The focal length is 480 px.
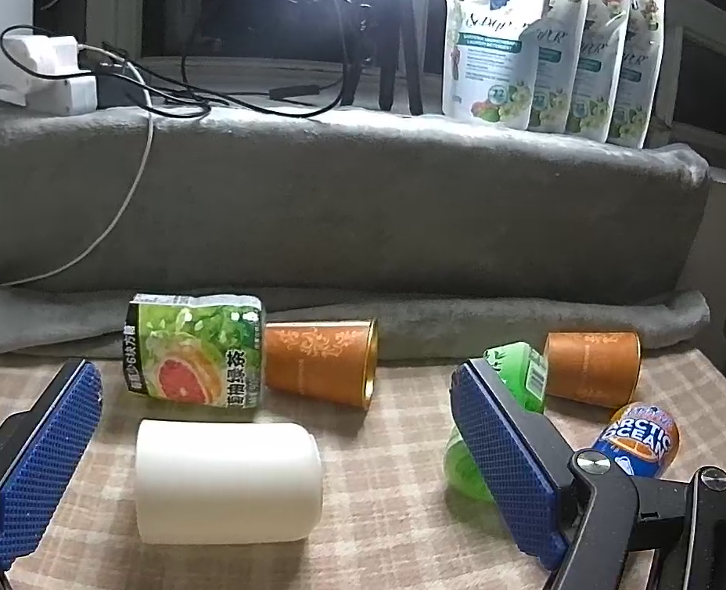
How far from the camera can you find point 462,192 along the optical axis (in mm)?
418

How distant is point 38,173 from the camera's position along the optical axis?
0.332 metres

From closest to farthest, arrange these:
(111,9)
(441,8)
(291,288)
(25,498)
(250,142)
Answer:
(25,498) → (250,142) → (291,288) → (111,9) → (441,8)

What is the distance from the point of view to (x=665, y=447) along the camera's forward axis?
282mm

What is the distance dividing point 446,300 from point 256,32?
35.75 inches

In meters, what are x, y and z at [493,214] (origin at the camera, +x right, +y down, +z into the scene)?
(0.123, -0.072, 0.434)

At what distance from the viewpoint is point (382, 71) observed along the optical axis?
43.6 cm

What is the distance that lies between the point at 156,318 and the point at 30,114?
23.1cm

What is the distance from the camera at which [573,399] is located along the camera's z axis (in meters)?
0.397

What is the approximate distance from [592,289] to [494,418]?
0.466m

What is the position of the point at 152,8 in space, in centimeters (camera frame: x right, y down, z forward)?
(-47.7, -67.0, 90.9)

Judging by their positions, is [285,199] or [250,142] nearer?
[250,142]

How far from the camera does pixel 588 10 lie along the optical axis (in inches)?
19.27

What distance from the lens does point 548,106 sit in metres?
0.526

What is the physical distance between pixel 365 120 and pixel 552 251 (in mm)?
231

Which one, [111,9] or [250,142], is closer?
[250,142]

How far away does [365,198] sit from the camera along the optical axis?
40.5cm

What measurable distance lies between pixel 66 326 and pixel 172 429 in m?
0.194

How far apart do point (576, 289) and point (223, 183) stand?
0.383 meters

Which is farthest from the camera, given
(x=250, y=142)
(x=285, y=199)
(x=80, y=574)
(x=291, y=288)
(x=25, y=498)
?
(x=291, y=288)

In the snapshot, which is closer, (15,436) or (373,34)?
(15,436)

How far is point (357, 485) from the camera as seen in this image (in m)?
0.313

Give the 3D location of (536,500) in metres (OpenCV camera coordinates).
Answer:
(0.033, 0.038, 0.079)
